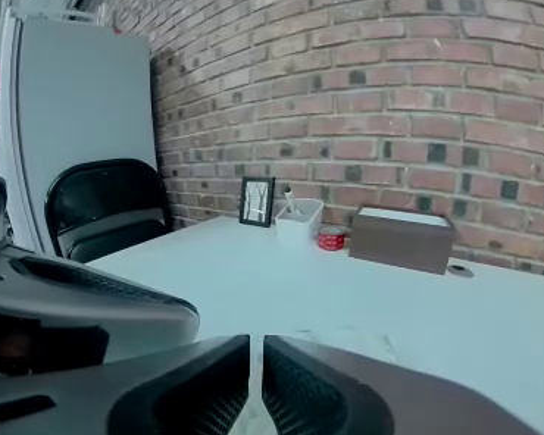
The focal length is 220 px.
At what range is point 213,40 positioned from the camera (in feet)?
2.08

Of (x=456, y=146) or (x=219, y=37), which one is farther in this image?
(x=219, y=37)

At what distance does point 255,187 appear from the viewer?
0.68 m

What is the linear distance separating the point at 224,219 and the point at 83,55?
759 millimetres

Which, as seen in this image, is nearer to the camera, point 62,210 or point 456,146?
point 456,146

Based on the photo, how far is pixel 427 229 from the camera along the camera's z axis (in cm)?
36.7

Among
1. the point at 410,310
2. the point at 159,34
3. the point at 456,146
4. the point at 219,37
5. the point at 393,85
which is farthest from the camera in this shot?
the point at 159,34

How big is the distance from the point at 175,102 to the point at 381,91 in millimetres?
737

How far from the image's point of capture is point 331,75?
0.50 metres

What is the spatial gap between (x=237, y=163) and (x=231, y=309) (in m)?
0.51

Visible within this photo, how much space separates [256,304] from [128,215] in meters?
0.64

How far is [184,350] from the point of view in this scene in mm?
79

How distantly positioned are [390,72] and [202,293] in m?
0.60

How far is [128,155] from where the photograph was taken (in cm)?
71.9

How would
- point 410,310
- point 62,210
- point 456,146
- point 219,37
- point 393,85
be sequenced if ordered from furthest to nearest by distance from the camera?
point 219,37 > point 62,210 > point 393,85 > point 456,146 > point 410,310

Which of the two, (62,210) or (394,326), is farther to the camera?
(62,210)

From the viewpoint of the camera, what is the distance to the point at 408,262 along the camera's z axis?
396 millimetres

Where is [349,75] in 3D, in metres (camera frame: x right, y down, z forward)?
(0.187, -0.342, 0.478)

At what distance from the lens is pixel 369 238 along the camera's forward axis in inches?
16.82

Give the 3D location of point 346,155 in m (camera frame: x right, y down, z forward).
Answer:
(0.184, -0.156, 0.533)

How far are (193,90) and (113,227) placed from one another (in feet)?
1.86

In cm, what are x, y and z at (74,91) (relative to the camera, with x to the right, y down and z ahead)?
(-62.0, -41.6, 50.8)

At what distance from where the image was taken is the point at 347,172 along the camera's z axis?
54.3cm
